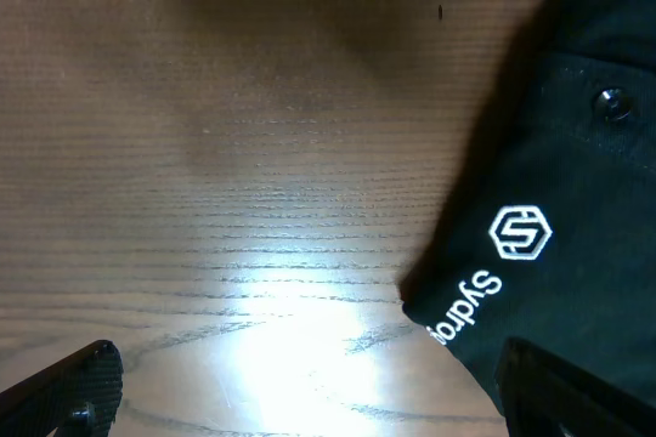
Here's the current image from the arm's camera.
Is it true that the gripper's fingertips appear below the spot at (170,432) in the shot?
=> No
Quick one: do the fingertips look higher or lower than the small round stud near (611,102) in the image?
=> Lower
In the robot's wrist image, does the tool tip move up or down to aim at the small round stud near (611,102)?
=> Up
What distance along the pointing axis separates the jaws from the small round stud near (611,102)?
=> 0.071 meters
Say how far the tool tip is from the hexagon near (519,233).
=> 0.111 meters
